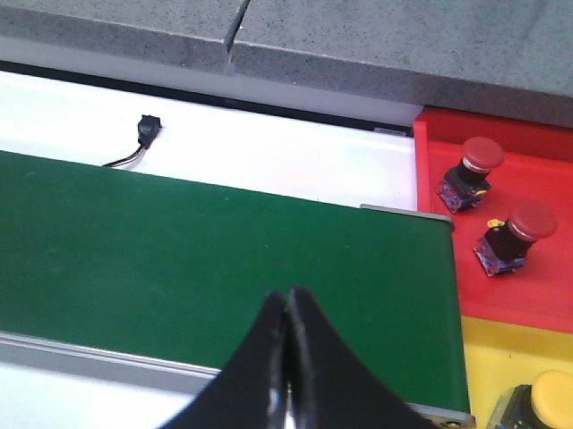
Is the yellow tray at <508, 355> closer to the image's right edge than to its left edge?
yes
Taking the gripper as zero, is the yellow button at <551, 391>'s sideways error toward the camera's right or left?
right
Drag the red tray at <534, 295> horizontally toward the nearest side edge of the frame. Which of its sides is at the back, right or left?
left
